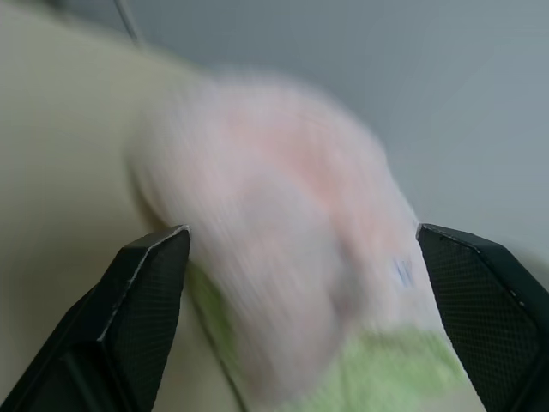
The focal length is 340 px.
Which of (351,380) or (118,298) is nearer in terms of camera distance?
(118,298)

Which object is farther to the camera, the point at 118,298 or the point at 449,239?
the point at 449,239

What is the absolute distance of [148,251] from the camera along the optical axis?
2.99 inches

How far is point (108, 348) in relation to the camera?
0.06m

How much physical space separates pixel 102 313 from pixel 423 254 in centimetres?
8.8

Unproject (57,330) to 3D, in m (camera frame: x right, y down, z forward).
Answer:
(-0.039, 0.022, 0.061)

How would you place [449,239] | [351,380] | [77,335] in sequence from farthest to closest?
[351,380]
[449,239]
[77,335]

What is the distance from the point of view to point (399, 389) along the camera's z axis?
18.1cm

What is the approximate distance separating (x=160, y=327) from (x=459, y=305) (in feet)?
0.24

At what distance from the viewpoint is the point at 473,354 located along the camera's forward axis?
3.00 inches

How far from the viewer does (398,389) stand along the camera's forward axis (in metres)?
0.18

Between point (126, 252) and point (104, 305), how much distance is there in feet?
0.05

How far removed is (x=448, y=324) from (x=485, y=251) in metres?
0.02

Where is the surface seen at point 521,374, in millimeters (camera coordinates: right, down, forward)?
(45, 30, 61)

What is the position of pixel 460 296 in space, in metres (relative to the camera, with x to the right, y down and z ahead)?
(0.045, 0.022, 0.082)

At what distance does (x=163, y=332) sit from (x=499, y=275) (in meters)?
0.07

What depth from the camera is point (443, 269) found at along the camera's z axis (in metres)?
0.09

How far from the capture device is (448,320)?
0.09m

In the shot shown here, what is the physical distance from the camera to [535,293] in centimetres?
6.4

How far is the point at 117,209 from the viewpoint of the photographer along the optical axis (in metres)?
0.13

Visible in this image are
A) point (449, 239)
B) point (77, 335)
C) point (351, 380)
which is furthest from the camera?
point (351, 380)

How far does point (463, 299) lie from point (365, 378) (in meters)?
0.10
